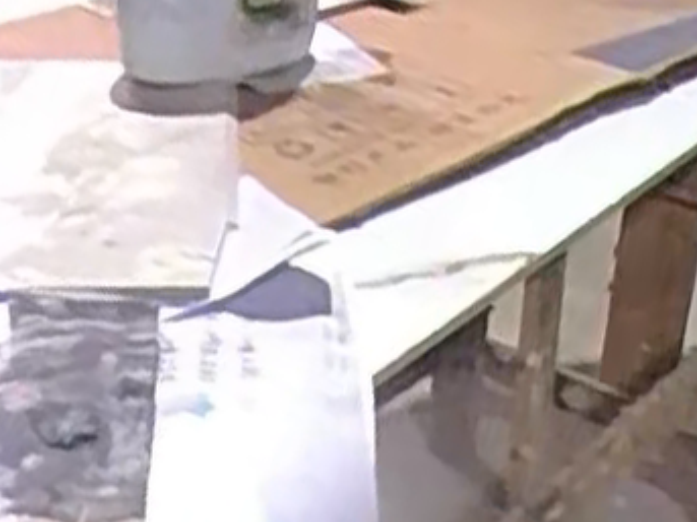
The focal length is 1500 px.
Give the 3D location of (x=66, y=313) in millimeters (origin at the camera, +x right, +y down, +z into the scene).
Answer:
(-161, 30, 848)

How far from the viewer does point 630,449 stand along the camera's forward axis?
1.325 metres

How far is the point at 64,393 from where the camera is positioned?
785mm

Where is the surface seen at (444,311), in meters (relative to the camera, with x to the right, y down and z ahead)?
(0.055, 0.029, 0.878)

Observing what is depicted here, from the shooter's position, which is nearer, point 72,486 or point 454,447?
point 72,486

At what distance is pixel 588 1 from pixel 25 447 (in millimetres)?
706

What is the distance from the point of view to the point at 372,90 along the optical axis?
43.35 inches

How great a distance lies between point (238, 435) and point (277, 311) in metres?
0.111

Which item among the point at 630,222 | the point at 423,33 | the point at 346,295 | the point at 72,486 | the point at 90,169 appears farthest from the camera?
the point at 630,222

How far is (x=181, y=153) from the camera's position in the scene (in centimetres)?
98.8

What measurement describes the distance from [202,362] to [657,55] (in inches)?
23.53

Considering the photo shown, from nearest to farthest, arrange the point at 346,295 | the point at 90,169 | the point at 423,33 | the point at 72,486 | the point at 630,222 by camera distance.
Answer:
the point at 72,486 → the point at 346,295 → the point at 90,169 → the point at 423,33 → the point at 630,222

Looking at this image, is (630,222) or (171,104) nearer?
(171,104)

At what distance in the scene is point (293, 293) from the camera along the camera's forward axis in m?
0.885

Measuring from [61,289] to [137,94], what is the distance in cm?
26.6

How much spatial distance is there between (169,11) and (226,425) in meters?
0.367

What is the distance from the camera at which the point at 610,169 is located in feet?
3.259

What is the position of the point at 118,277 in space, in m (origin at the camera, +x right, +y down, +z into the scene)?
(-0.134, 0.010, 0.871)

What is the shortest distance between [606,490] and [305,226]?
1.703 ft

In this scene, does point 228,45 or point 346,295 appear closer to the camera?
point 346,295

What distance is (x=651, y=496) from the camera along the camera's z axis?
1959 mm

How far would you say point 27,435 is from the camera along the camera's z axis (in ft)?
2.483

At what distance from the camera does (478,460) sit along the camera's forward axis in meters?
2.013
